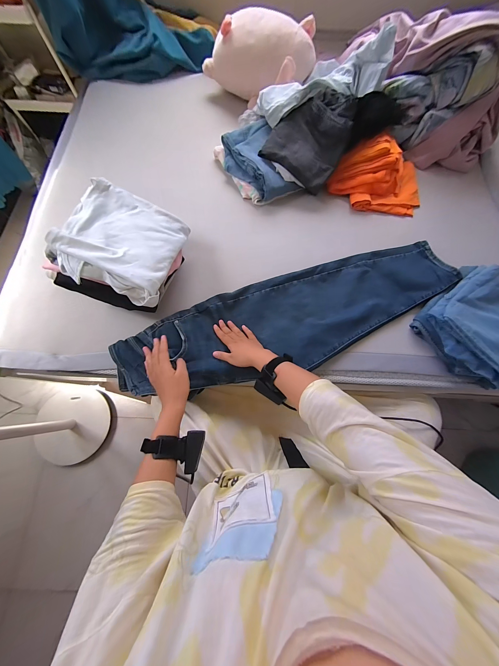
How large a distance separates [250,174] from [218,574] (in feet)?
2.873

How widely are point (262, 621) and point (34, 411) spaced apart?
126.3cm

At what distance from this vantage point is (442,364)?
61.4 cm

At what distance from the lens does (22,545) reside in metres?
0.876

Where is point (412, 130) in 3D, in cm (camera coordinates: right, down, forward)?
(54.4, -67.7, 78.5)

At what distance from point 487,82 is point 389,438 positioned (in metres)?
1.062

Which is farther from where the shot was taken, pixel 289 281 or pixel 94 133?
pixel 94 133

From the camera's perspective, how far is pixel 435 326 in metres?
0.595

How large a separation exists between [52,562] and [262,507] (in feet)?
3.689

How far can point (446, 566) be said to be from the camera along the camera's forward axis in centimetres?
18.7

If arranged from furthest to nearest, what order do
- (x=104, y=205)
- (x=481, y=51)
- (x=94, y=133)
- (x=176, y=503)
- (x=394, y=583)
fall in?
(x=94, y=133), (x=481, y=51), (x=104, y=205), (x=176, y=503), (x=394, y=583)

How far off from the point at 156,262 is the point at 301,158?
540 millimetres

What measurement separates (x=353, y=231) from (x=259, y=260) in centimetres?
31.9

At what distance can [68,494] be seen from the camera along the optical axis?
952mm

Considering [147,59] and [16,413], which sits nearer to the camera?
[147,59]

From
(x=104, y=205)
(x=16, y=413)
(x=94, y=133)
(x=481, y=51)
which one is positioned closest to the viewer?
(x=104, y=205)

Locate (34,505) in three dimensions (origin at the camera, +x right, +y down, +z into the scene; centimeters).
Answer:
(-83.9, 67.1, 91.6)

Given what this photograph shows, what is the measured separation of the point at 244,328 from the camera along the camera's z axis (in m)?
0.609

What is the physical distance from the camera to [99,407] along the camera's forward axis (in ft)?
3.326

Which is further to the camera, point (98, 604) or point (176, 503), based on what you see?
point (176, 503)

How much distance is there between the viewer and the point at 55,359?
0.571 meters

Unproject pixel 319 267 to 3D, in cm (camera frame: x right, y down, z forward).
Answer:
(19.6, -18.3, 65.6)

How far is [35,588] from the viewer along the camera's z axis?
0.850 metres
